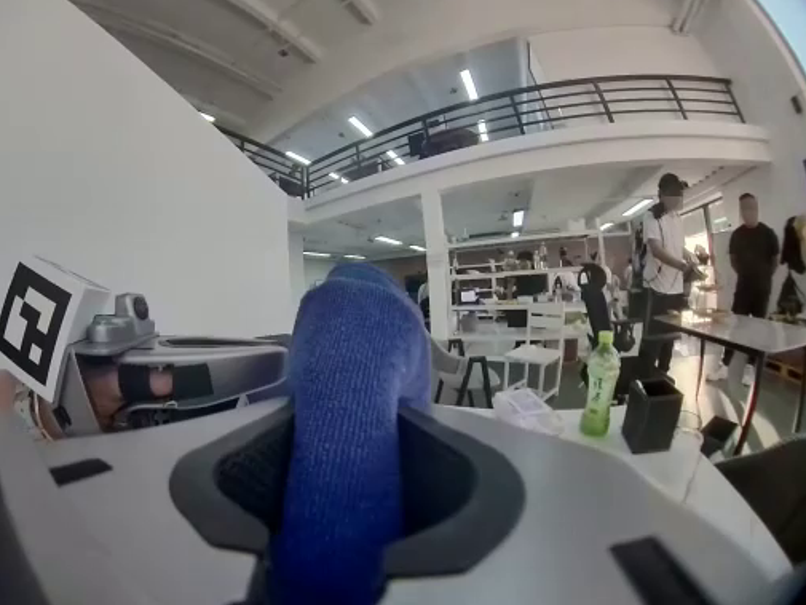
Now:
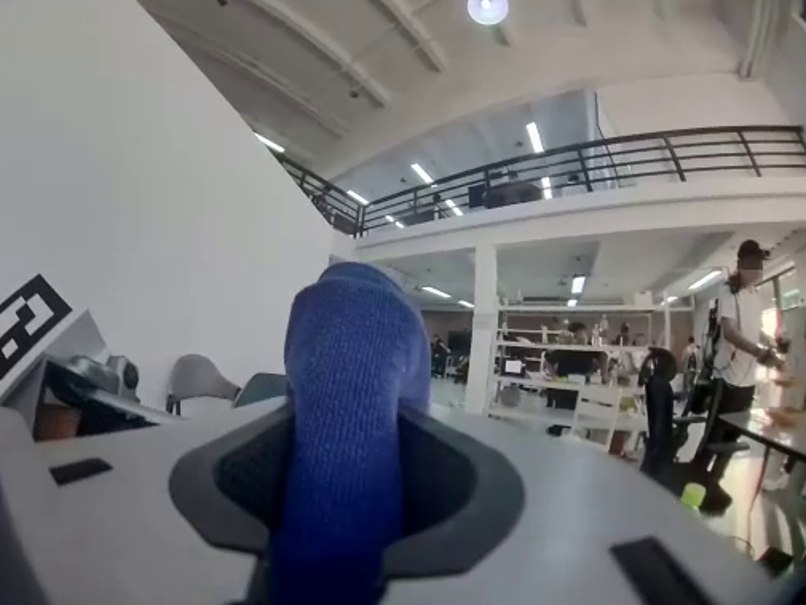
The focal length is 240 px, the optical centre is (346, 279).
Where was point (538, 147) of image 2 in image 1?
[472, 94]
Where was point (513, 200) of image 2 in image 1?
[451, 146]
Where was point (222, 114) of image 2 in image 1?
[160, 94]
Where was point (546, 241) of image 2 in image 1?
[485, 182]
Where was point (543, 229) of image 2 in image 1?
[482, 171]
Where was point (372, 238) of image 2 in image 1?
[320, 197]
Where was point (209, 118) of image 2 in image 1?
[148, 101]
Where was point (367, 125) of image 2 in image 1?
[299, 82]
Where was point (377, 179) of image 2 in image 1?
[315, 136]
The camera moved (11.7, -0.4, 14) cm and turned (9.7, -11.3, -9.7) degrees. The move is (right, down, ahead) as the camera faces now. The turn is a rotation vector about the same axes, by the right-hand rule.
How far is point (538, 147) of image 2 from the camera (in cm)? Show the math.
Match in image 1: (472, 94)
Lens distortion: too large to triangulate
Depth by eye ≈ 417.5 cm
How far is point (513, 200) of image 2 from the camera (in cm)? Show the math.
Match in image 1: (451, 146)
Lens distortion: too large to triangulate
Depth by eye ≈ 301.1 cm
